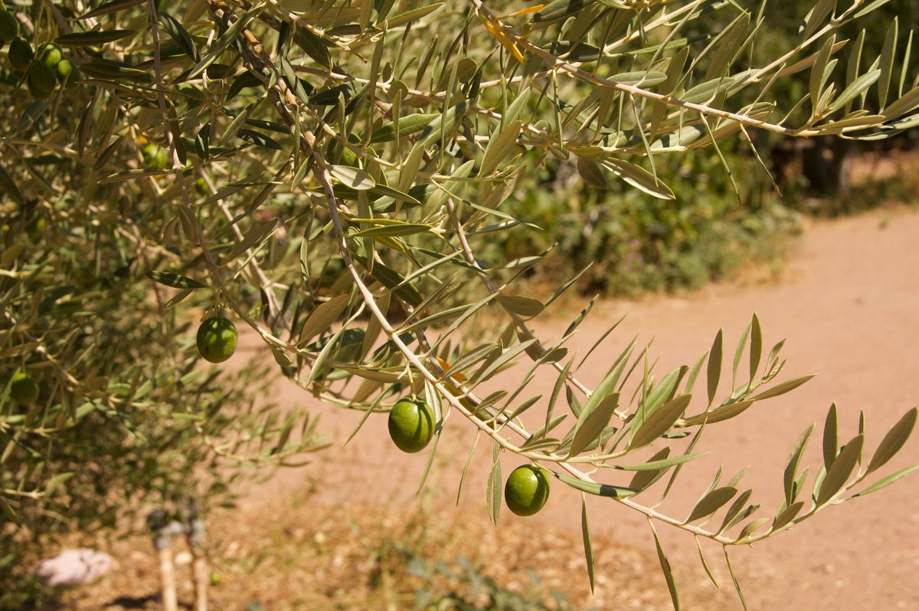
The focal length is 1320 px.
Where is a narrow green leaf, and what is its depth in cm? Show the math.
Pixel: (587, 542)
Edge pixels: (582, 493), (592, 592)
Span in the image = √((592 - 582)² + (592 - 493)²) = 100 px
Physical span ≈ 4.4 cm
Distance = focal length × physical span / span in the image = 1320 × 4.4 / 100 = 58.1 cm
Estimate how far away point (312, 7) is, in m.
0.620
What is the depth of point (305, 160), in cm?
60.8
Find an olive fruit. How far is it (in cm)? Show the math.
Pixel: (410, 425)
Edge pixels: (410, 399), (413, 453)
Span in the image = √((413 - 410)² + (453 - 399)²) = 54 px
Physical span ≈ 2.4 cm
Distance = focal length × physical span / span in the image = 1320 × 2.4 / 54 = 58.7 cm
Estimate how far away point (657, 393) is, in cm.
57.9
